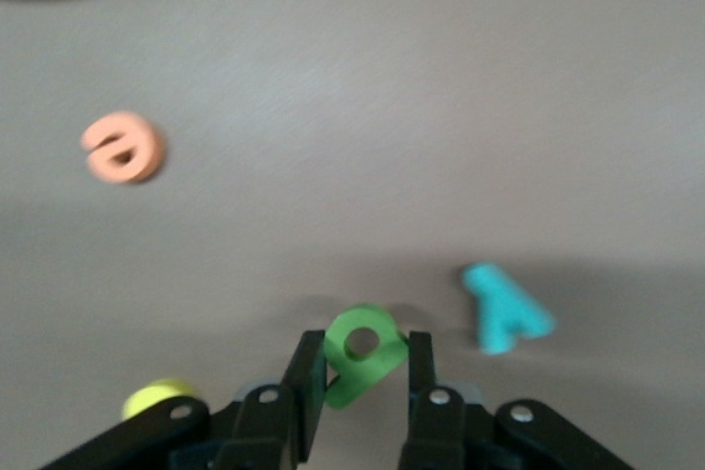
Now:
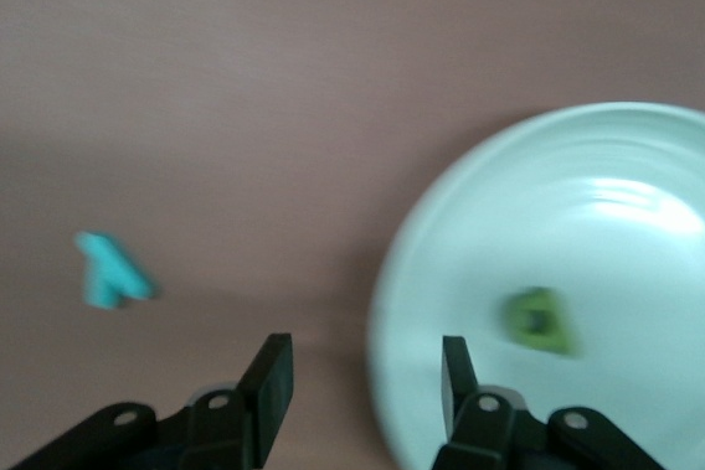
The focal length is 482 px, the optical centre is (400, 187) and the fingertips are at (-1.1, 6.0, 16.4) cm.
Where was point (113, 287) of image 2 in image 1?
[510, 326]
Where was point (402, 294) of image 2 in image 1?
out of view
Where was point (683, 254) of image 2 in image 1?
out of view
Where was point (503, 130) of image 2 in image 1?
out of view
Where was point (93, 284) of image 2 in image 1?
[489, 326]
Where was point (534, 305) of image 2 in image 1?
out of view
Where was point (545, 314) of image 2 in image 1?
out of view
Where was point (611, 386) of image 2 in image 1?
out of view
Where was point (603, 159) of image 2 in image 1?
out of view
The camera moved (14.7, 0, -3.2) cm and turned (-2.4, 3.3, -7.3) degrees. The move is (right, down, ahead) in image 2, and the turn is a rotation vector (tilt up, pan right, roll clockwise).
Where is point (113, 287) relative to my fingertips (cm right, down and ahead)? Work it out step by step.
Same point in image 1: (510, 326)
Lens distortion: small
Corrected for the turn = (510, 326) rotated by (2.4, -3.3, 7.3) degrees = (463, 314)
Parallax in x = 463 − 113 = 350 px
Pixels from centre = 463 − 400 = 63 px
Depth = (focal length × move right − pixels from centre × move ahead) / parallax = (482 × 14.7 − 63 × (-3.2)) / 350 = (7085.4 − (-201.6)) / 350 = 7287 / 350 = 20.8 cm
Right of the camera = (x − centre x) × depth / focal length = (113 − 400) × 20.8 / 482 = -12.4 cm
Down from the camera = (y − centre y) × depth / focal length = (287 − 187) × 20.8 / 482 = 4.3 cm
Offset = (right, down, depth) − fingertips = (-12.4, 4.3, 20.8) − (-1.1, 6.0, 16.4) = (-11.3, -1.7, 4.4) cm
Would the fingertips close on that exact spot? no
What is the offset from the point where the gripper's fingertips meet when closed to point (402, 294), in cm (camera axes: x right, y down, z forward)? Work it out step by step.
Same point in image 1: out of view, so can't triangulate
Depth ≈ 19.9 cm
Right of the camera = (x − centre x) × depth / focal length = (402 − 400) × 19.9 / 482 = 0.1 cm
Down from the camera = (y − centre y) × depth / focal length = (294 − 187) × 19.9 / 482 = 4.4 cm
Offset = (right, down, depth) − fingertips = (0.1, 4.4, 19.9) − (-1.1, 6.0, 16.4) = (1.2, -1.6, 3.5) cm
Would the fingertips close on that exact spot? no
